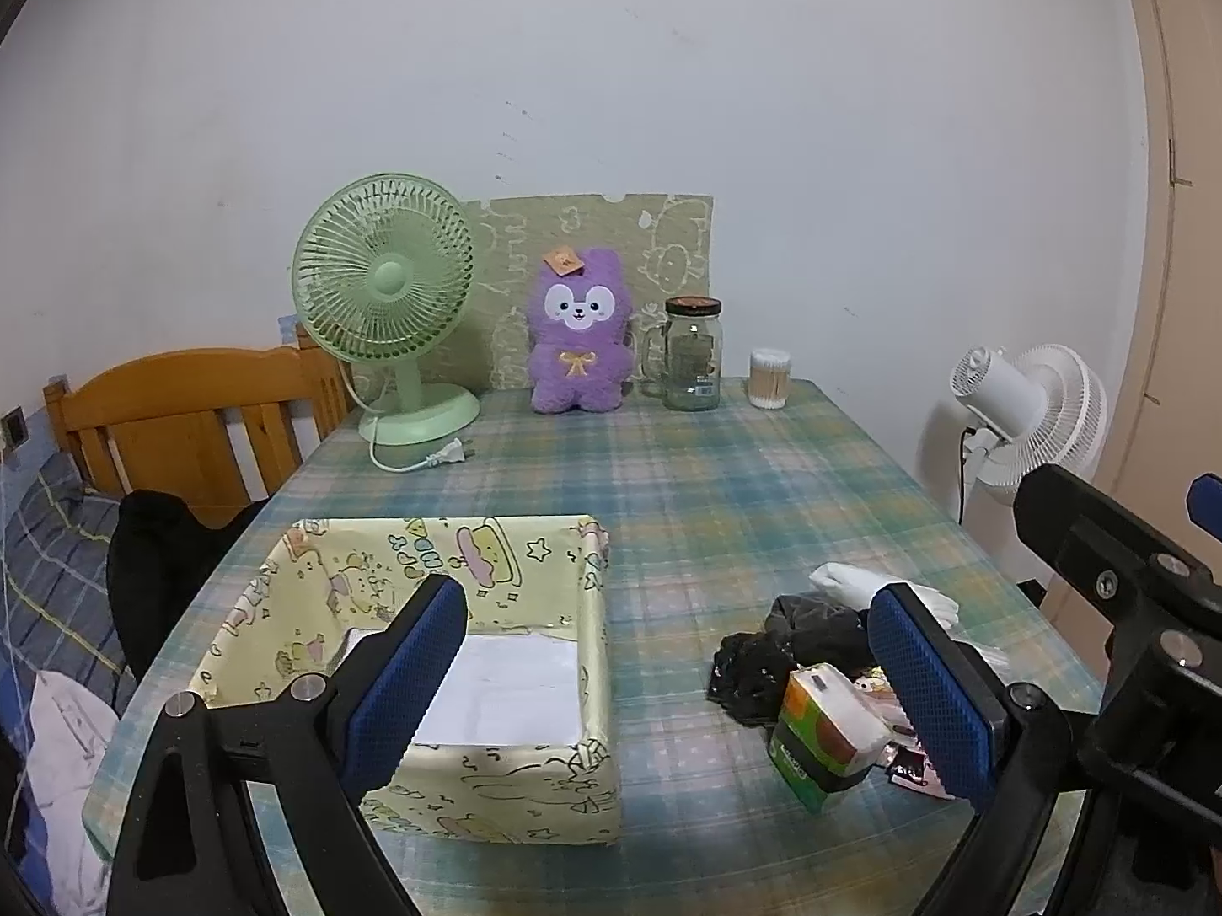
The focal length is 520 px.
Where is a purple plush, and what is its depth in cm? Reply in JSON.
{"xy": [581, 361], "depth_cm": 65.5}
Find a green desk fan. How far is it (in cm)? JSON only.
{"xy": [384, 254], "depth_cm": 47.0}
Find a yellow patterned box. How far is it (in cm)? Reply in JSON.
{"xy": [332, 581], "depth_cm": 28.2}
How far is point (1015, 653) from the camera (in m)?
0.289
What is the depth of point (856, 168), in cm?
69.5
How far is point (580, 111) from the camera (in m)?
0.615
